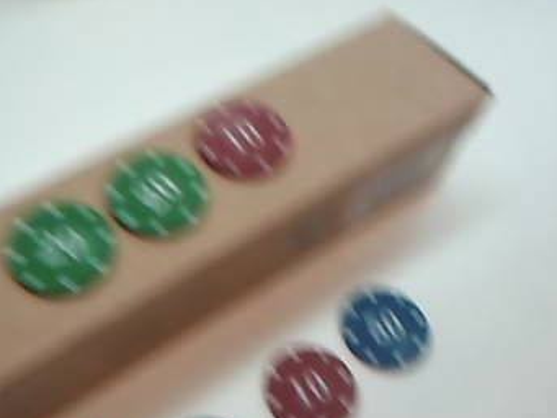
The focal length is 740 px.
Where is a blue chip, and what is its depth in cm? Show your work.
Location: (386, 332)
Edges: (342, 328), (428, 328)
Size in pixels = 428 − 342 = 86 px
Actual size ≈ 3.8 cm
Distance = focal length × actual size / size in pixels = 740 × 3.8 / 86 = 32.7 cm
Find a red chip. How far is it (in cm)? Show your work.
Location: (244, 137)
Edges: (196, 138), (291, 138)
Size in pixels = 291 − 196 = 95 px
Actual size ≈ 3.8 cm
Distance = focal length × actual size / size in pixels = 740 × 3.8 / 95 = 29.6 cm
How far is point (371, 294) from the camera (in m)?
0.334
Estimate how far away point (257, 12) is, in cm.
44.0
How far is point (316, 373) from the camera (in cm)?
31.1
